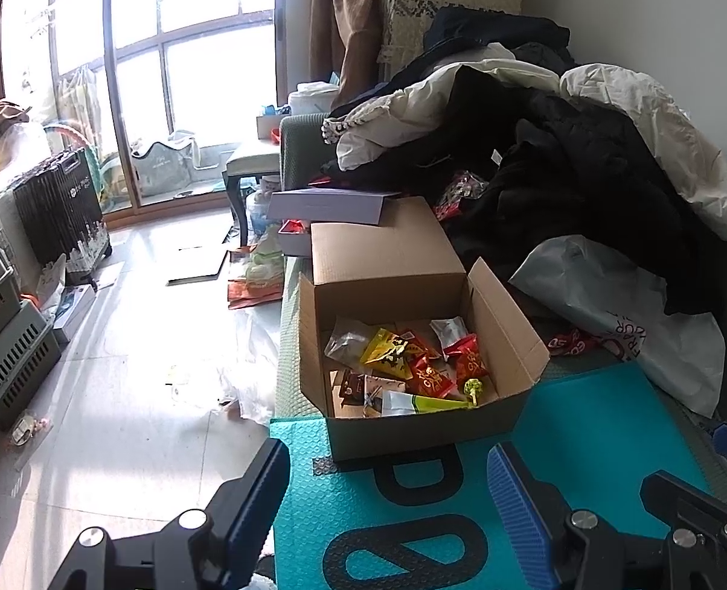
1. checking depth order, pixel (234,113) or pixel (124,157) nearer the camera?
pixel (124,157)
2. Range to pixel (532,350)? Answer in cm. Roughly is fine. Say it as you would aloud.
thirty-nine centimetres
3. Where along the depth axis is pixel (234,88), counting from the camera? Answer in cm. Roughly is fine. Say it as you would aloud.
two hundred forty-four centimetres
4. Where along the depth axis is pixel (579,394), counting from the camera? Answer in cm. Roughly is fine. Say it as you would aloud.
forty-five centimetres
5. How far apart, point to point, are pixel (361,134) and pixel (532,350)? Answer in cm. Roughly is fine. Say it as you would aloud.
fifty-seven centimetres
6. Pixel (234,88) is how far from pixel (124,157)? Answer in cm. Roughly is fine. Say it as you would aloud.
one hundred ten centimetres
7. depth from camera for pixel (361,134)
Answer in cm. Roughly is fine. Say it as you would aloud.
seventy-four centimetres
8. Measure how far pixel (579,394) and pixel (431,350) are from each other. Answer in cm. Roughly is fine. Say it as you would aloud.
twenty-three centimetres
